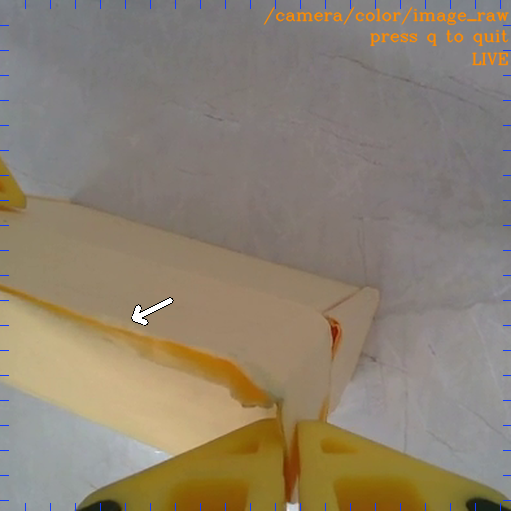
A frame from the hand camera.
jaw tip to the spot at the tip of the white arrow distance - 4.2 cm
